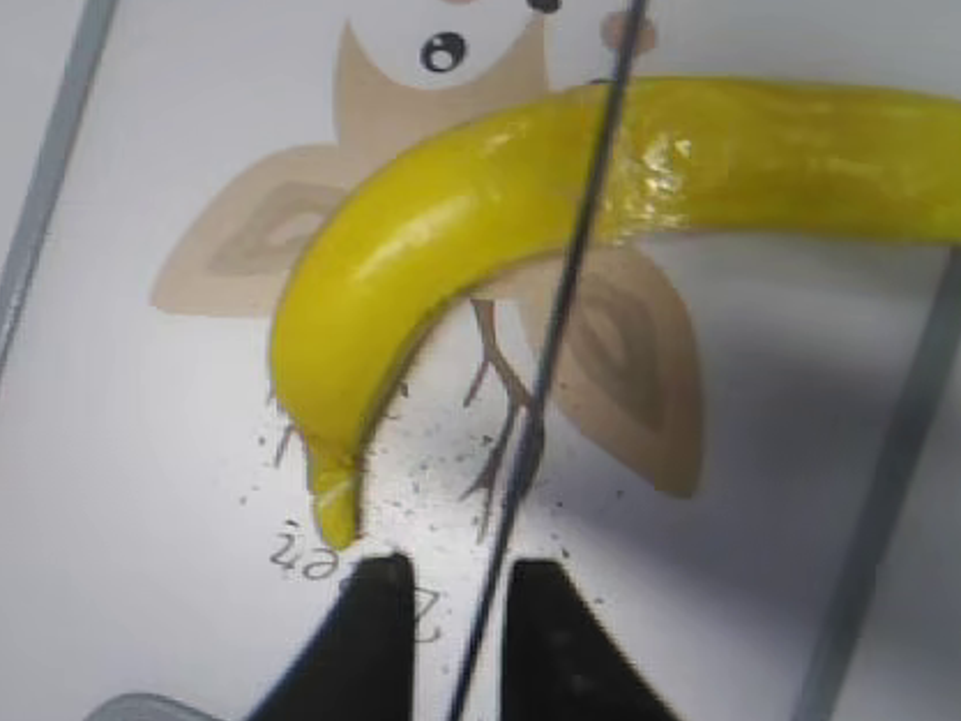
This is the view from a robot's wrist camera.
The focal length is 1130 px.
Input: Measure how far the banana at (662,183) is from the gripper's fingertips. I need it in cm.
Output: I'd put it at 14.1 cm.
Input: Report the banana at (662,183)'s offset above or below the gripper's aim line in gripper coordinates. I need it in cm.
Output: Move the gripper 2.2 cm up.
